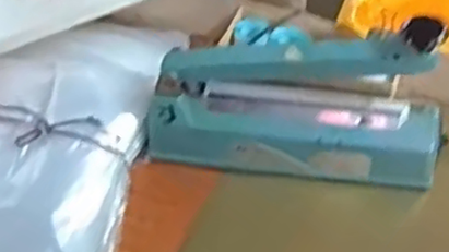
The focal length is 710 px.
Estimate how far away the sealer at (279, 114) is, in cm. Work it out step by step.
Endpoints: (147, 110), (442, 120)
Real span ≈ 29.9 cm
Apparent span = √((442 - 147)² + (120 - 110)²) = 295 px
Depth = focal length × real span / apparent span = 710 × 29.9 / 295 = 72.0 cm
